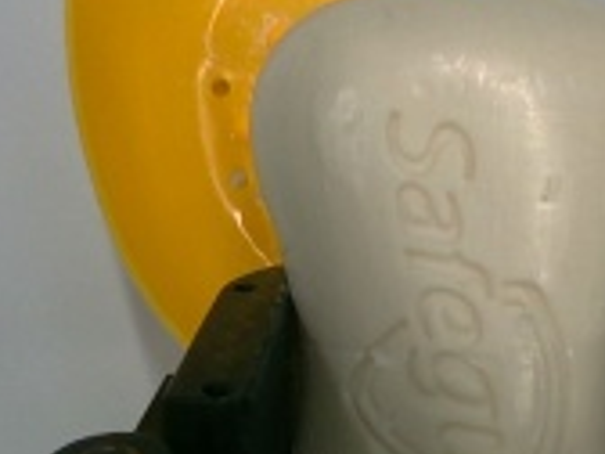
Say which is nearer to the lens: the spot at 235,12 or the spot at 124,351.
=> spot at 235,12
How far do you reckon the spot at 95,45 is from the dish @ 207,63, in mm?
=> 21
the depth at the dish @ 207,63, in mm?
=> 154
